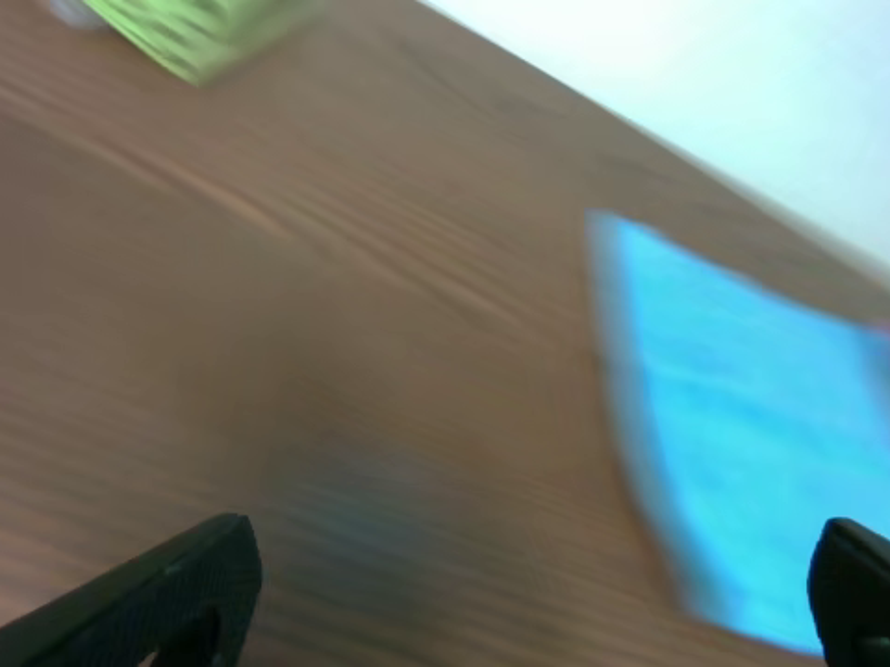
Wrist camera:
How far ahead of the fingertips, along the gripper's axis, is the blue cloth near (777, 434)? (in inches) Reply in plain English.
In the gripper's forward direction, the gap from the tips to the blue cloth near (777, 434) measures 11.3 inches.

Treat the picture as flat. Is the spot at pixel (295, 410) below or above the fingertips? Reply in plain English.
In the picture, the spot at pixel (295, 410) is above the fingertips.

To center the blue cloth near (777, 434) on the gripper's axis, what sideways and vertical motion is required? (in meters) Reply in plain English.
To line the gripper up with the blue cloth near (777, 434) in its own frame, it should move 0.178 meters to the right and 0.181 meters down.

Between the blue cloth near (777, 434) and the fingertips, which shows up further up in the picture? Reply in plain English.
In the picture, the blue cloth near (777, 434) appears further up.

